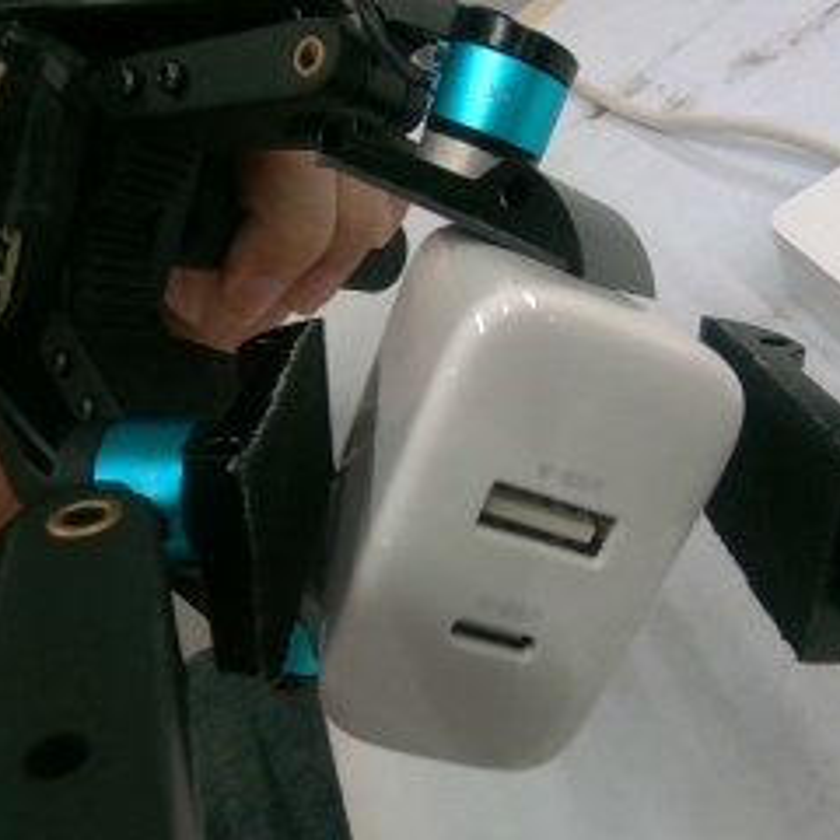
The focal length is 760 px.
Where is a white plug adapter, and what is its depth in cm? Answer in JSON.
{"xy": [547, 428], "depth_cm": 9.1}
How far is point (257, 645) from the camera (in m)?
0.08
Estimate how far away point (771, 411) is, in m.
0.09
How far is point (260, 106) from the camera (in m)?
0.11
